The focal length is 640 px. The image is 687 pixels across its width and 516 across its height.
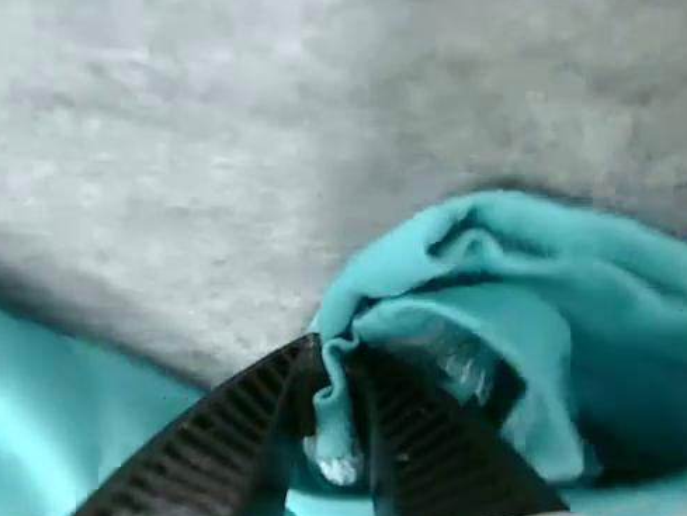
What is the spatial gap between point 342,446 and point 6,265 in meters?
0.082

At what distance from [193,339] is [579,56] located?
103 mm

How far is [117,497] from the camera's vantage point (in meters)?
0.087

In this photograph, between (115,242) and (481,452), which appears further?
(115,242)

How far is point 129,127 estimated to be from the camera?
113 mm

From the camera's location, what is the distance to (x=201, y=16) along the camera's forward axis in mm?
97

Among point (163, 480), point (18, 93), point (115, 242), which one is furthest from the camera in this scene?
point (115, 242)

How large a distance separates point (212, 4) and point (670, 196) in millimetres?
83

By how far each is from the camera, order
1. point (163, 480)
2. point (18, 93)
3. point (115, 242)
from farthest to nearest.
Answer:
1. point (115, 242)
2. point (18, 93)
3. point (163, 480)

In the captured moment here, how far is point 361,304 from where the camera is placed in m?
0.121

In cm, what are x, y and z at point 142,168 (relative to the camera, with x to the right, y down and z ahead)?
(-3.7, -1.7, 11.9)

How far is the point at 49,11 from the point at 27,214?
46mm

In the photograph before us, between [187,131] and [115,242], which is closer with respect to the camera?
[187,131]

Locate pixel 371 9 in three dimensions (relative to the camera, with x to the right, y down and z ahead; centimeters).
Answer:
(0.4, -3.7, 9.3)

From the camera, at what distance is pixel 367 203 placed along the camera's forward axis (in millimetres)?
119

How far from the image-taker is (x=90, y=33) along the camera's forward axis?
0.330ft

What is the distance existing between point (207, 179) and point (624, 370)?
0.087 metres

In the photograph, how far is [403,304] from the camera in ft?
0.382

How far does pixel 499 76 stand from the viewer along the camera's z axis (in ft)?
0.325

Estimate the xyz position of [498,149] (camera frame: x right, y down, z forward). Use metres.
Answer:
(0.026, -0.018, 0.108)

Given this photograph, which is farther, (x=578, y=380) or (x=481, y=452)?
(x=578, y=380)

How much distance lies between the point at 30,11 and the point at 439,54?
64 mm

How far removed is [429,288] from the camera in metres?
0.117
